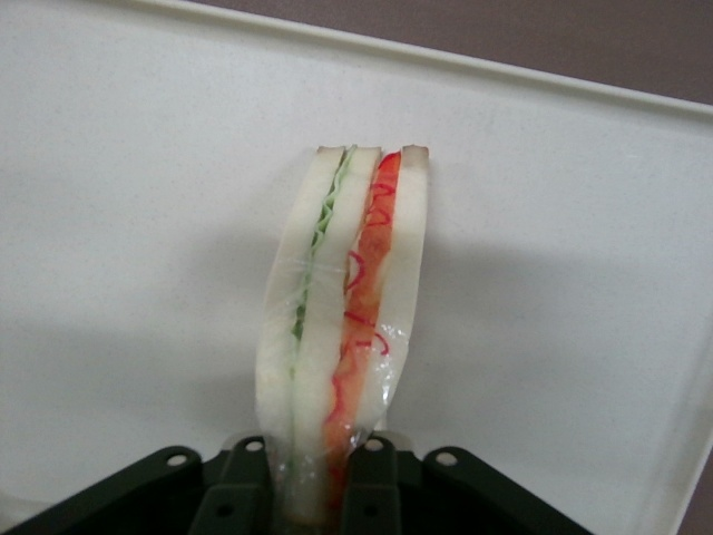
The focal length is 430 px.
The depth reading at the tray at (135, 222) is 7.6 in.
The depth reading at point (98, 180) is 7.5 in.
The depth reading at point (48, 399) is 8.4 in.
